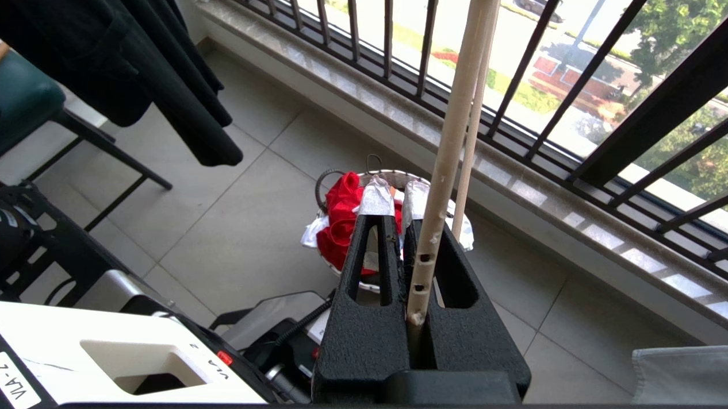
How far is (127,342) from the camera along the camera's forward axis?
1.021 feet

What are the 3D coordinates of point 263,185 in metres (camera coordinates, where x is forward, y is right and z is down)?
(1.467, -0.394, -0.074)

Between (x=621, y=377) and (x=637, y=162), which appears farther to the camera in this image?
(x=621, y=377)

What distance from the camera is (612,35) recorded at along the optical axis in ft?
2.219

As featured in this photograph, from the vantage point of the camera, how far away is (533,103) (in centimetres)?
96.9

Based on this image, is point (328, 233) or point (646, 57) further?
point (328, 233)

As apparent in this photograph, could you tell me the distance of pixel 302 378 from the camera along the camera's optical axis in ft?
3.229

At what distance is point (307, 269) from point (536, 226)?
773mm

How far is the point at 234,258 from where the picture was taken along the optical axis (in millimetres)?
1357

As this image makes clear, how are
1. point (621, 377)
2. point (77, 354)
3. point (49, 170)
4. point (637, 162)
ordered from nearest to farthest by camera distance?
point (77, 354) → point (637, 162) → point (621, 377) → point (49, 170)

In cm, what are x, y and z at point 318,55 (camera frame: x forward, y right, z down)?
(133.4, -16.1, -53.1)

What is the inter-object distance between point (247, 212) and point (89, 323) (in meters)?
1.154

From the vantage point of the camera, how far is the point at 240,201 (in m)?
1.445

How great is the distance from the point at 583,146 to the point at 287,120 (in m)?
1.095

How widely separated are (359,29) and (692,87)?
33.96 inches

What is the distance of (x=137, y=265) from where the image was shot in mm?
1367

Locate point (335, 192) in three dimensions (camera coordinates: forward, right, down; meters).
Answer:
(1.039, -0.079, -0.035)

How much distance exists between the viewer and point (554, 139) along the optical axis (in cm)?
104.9

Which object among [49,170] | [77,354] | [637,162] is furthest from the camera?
[49,170]

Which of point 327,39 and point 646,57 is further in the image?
point 327,39

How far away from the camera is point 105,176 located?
4.986ft

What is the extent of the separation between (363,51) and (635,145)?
2.713 feet

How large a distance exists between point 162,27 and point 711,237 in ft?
4.471
